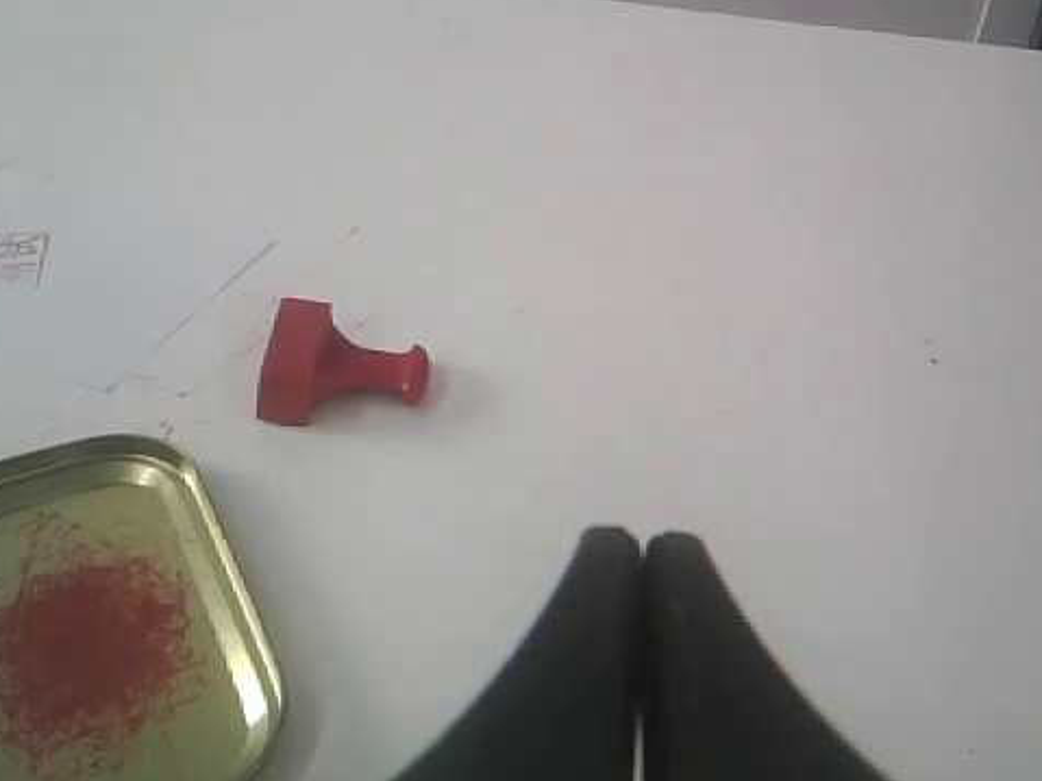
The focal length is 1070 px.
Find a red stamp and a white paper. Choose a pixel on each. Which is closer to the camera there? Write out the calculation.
Red stamp: at (336, 366), depth ≈ 36.5 cm
White paper: at (79, 268), depth ≈ 41.8 cm
Depths: 36.5 < 41.8
Closer to the camera: red stamp
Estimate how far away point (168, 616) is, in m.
0.30
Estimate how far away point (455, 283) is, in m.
0.43
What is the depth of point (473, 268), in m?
0.44
